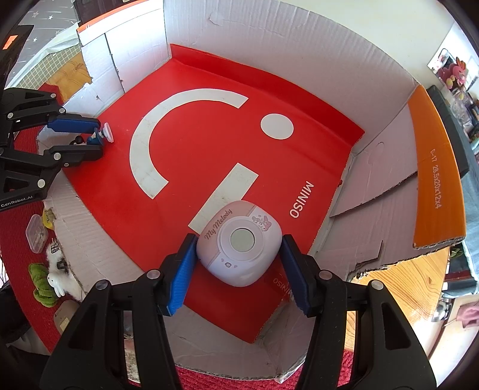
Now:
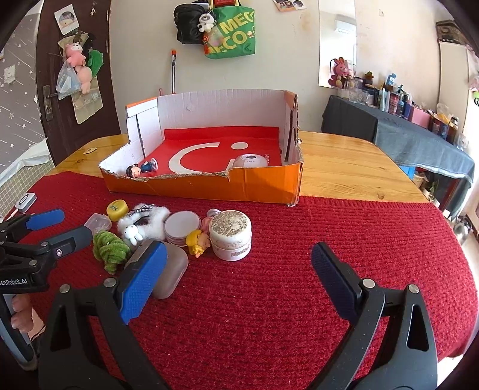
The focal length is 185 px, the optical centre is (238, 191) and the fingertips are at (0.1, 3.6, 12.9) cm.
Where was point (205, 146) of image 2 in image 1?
[218, 97]
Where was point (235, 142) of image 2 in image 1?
[274, 112]
